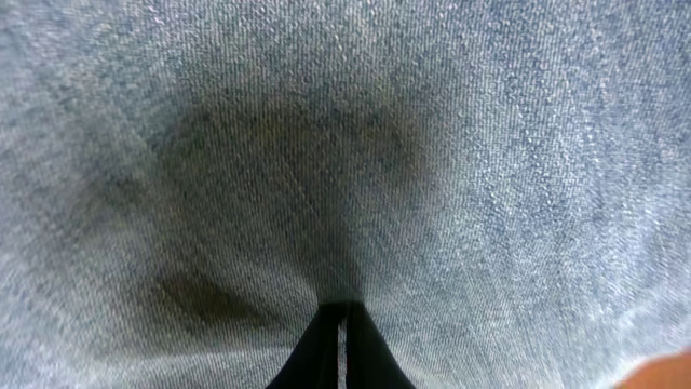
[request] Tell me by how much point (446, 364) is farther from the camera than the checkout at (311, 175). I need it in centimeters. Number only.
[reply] Not in frame
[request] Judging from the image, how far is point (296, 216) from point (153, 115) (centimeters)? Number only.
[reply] 3.6
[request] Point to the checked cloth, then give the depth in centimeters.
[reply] Checked cloth not visible
